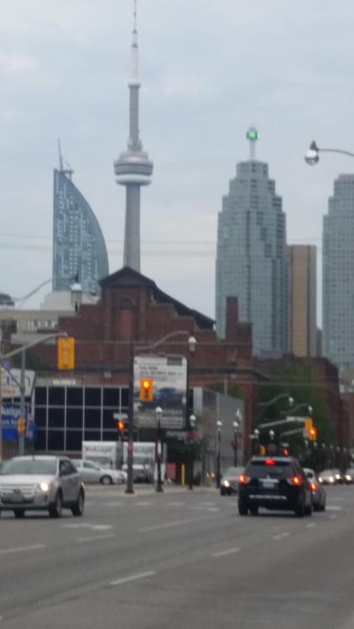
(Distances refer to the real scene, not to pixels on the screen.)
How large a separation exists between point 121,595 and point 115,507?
26815mm

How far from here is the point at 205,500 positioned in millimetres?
54125

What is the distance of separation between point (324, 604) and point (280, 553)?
7816 mm

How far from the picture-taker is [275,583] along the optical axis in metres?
18.3

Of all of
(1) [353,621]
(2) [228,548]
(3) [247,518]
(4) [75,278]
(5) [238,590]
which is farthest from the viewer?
(4) [75,278]

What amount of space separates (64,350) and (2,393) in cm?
2114

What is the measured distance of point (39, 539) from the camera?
83.7ft

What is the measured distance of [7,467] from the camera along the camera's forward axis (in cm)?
3459

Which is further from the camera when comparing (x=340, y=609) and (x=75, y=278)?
(x=75, y=278)

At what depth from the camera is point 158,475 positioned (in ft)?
220

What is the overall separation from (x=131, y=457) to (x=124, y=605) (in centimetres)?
4797

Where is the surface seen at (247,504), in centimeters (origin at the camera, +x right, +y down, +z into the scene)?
(195, 522, 3878)

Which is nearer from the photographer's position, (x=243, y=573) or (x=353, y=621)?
(x=353, y=621)

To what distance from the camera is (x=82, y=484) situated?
3612 centimetres

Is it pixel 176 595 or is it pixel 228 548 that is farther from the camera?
pixel 228 548

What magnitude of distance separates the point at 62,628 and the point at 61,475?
67.7 feet

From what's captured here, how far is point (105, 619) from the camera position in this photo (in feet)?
46.1

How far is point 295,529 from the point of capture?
31938 millimetres

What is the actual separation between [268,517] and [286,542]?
11945 millimetres

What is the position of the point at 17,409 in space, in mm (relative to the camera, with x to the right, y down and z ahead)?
(-8759, 5219, 77312)

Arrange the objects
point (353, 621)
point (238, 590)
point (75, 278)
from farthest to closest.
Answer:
point (75, 278) → point (238, 590) → point (353, 621)

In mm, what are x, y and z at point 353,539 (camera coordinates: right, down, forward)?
(3605, 4598, 28797)

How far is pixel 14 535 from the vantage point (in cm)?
2675
